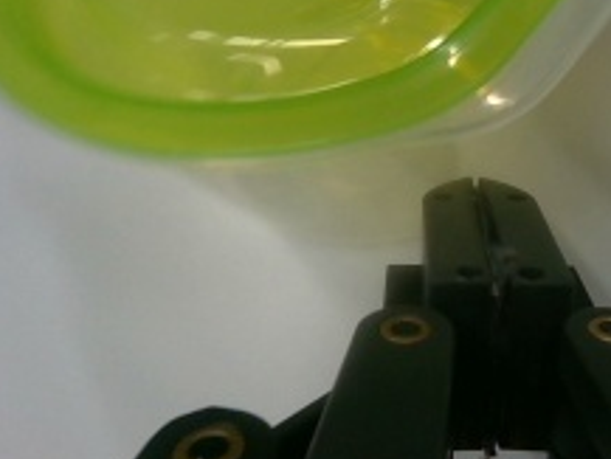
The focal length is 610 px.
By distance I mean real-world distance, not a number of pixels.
[INFO] distance the point at column 12, row 370 to the point at column 311, row 375: 6.5 centimetres.
[INFO] more remote of the point at column 595, row 12 and the point at column 80, row 159: The point at column 80, row 159.
[INFO] distance from camera to the point at column 392, row 71: 13.2 centimetres.
[INFO] straight-line distance the point at column 80, row 159 to the point at column 595, row 12: 13.1 centimetres.
[INFO] which nearer the point at column 175, row 359 or the point at column 536, row 426: The point at column 536, row 426.
